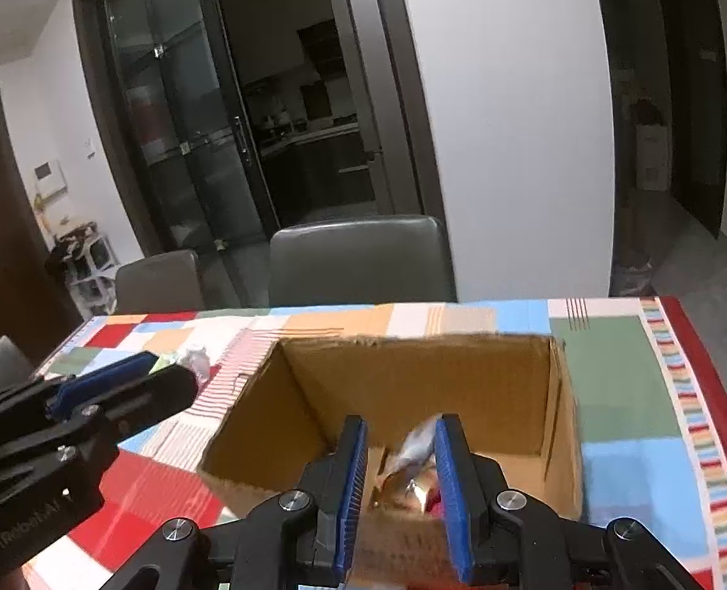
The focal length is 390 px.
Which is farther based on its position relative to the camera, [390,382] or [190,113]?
[190,113]

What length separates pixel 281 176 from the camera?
11.211ft

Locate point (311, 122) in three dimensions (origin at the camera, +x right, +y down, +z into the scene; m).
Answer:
(-0.547, -1.726, 3.654)

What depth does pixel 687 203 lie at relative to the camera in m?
2.218

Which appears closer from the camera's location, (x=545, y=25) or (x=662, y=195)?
(x=545, y=25)

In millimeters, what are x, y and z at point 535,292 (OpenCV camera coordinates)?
(639, -15, 1370)

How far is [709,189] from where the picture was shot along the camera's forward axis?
6.015 ft

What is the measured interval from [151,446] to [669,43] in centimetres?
365.5

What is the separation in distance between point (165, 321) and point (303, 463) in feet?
2.041

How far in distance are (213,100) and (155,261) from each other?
3.075ft

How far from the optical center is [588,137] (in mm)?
1014

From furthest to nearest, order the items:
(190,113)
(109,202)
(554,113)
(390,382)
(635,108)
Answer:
1. (635,108)
2. (109,202)
3. (190,113)
4. (554,113)
5. (390,382)

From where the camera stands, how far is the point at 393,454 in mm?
373

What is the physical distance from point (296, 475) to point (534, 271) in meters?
1.229

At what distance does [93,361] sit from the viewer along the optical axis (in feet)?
2.478

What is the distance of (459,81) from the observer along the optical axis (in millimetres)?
1064

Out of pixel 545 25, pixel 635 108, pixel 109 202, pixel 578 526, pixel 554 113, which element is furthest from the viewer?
pixel 635 108

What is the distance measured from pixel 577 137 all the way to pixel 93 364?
147.2cm

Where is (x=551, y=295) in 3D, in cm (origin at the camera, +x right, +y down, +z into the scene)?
(70.0, -0.7, 135.5)

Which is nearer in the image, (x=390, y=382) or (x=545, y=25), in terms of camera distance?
(x=390, y=382)

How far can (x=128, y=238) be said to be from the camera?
1869 millimetres

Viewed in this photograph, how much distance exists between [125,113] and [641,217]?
10.720 feet

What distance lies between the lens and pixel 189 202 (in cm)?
177.9
